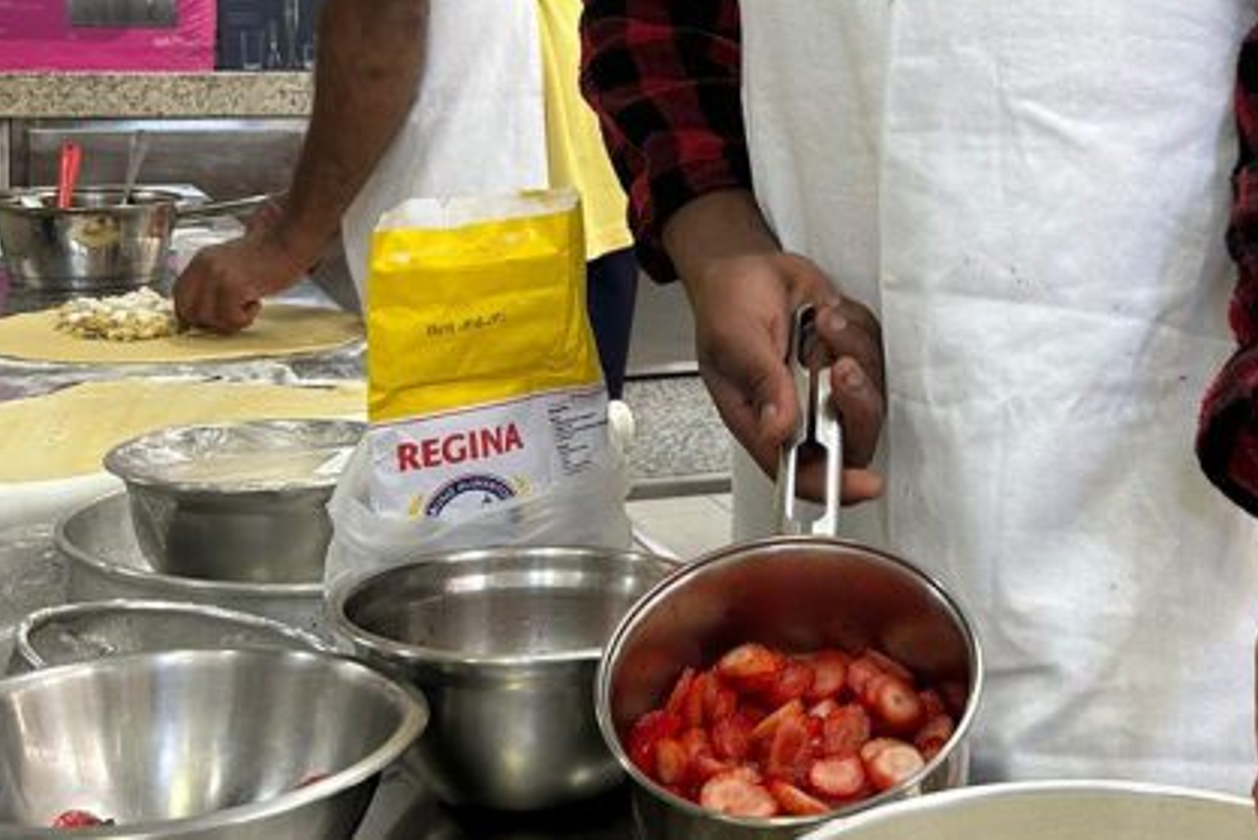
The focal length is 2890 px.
- camera depth of the large metal bowl at (501, 663) (centimeters): 155
